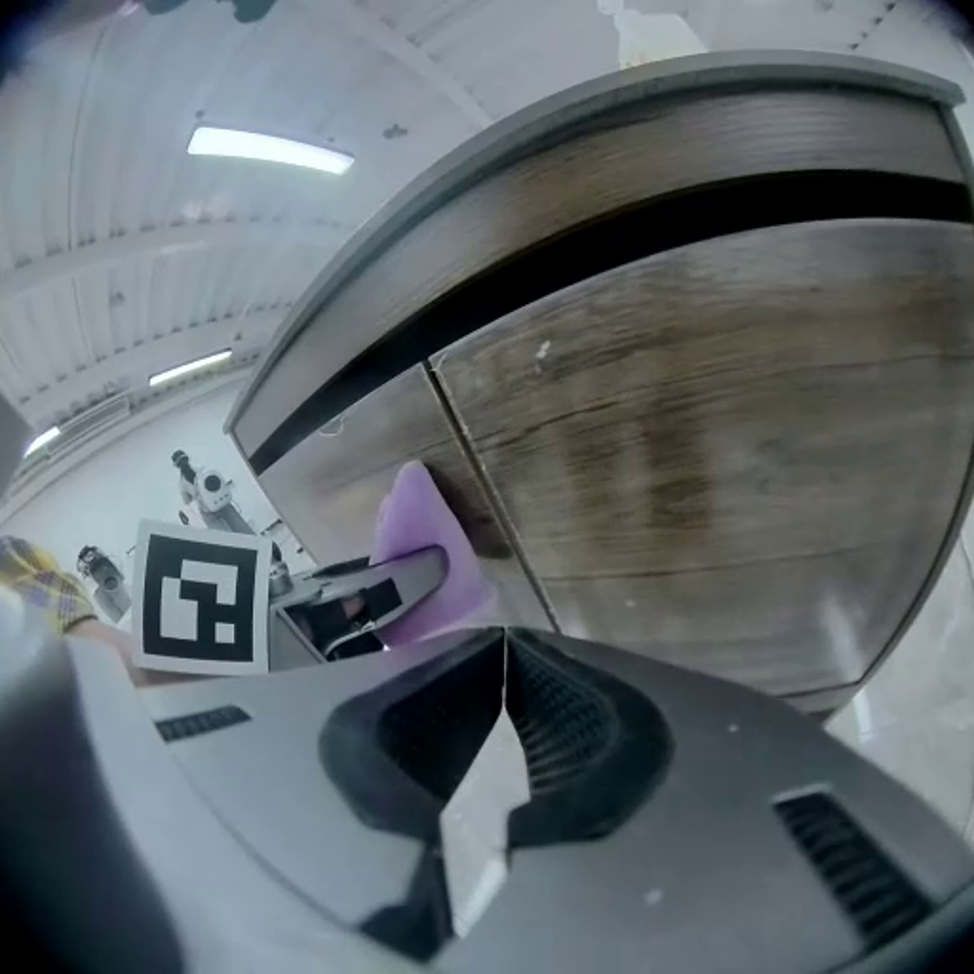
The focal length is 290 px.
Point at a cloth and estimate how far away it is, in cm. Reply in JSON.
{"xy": [417, 533], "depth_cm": 21.2}
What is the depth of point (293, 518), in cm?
38.0
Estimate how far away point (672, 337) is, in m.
0.124
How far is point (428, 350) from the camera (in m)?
0.178
